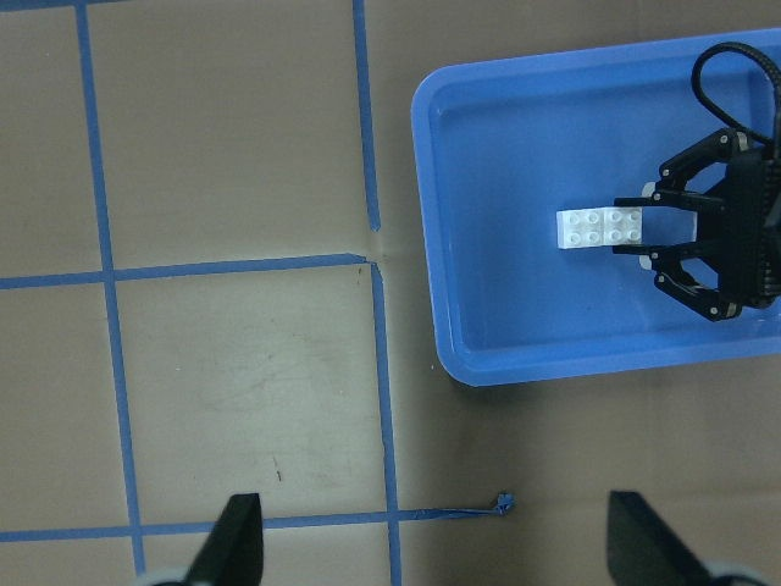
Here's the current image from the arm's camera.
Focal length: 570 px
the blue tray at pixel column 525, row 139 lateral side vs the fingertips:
Right
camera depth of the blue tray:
49 cm
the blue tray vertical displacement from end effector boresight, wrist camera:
Up by 15 cm
